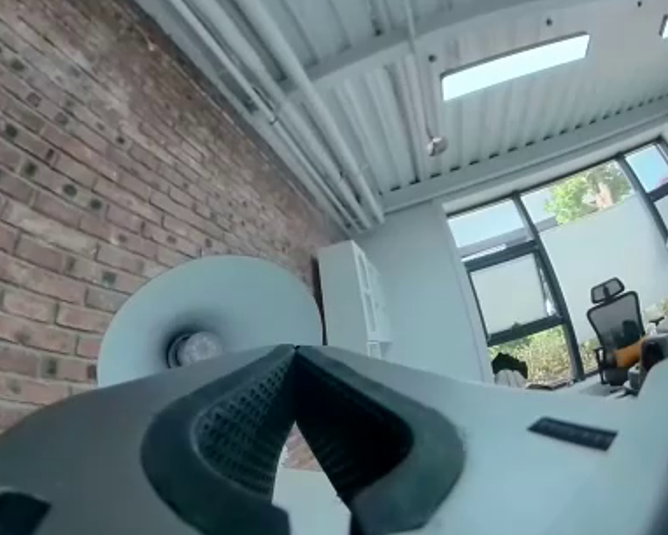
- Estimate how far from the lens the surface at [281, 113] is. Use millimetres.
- ~1406 millimetres
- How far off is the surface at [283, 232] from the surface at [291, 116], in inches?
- ~28.4 inches
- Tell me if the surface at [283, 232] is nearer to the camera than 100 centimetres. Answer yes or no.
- no
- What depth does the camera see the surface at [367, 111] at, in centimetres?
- ~198.6 centimetres
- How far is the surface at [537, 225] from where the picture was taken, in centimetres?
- ~281.1 centimetres
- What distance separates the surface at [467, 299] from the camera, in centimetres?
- ~261.8 centimetres
